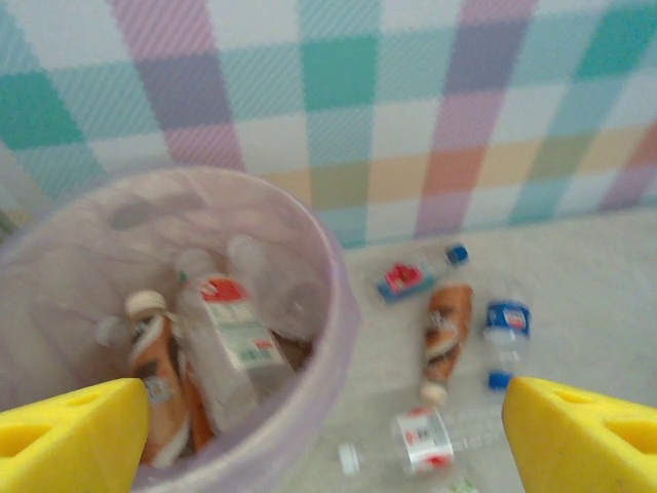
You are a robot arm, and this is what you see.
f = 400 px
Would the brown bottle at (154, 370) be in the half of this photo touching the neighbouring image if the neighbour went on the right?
No.
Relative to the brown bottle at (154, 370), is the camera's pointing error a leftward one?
No.
